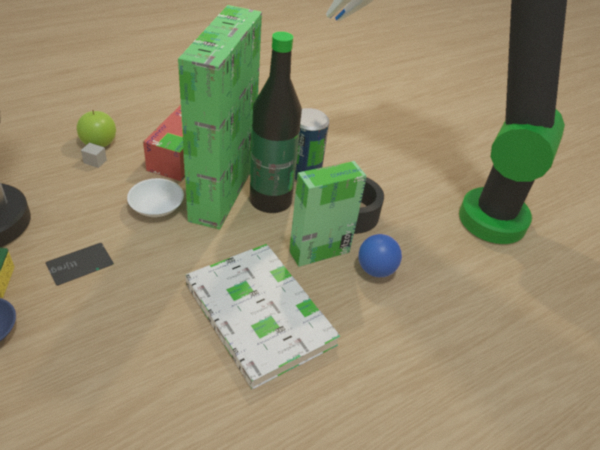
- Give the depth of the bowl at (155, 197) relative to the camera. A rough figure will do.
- 96 cm
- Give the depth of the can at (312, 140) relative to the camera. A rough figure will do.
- 96 cm
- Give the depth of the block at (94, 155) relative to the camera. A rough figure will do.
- 99 cm
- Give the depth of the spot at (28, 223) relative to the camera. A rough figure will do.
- 88 cm
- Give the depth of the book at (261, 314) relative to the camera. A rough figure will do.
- 78 cm
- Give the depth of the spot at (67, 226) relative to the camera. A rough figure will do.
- 89 cm
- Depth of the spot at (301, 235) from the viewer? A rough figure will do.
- 83 cm
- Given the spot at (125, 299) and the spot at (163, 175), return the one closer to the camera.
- the spot at (125, 299)
